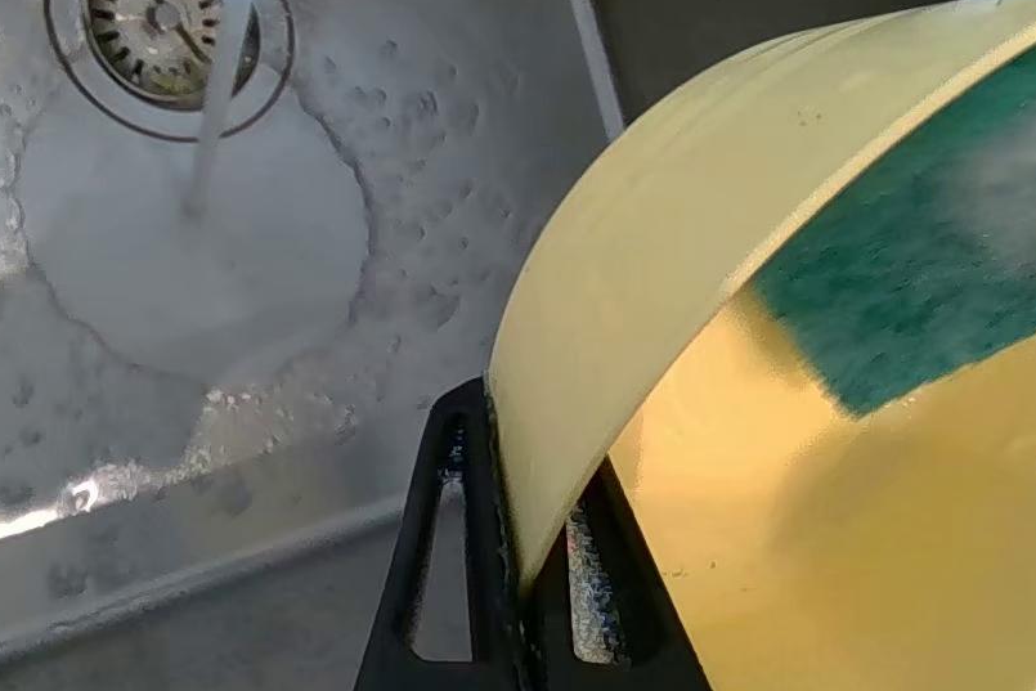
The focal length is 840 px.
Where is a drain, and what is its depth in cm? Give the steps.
Position in the image: (162, 53)
Edges: (93, 41), (215, 41)
Span in the image = 215 - 93 = 122 px
True span ≈ 5.9 cm
Distance from the camera = focal length * true span / span in the image = 840 * 5.9 / 122 = 40.6 cm
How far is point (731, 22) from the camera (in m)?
0.38
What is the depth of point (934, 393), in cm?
16.0
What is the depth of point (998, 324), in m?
0.13
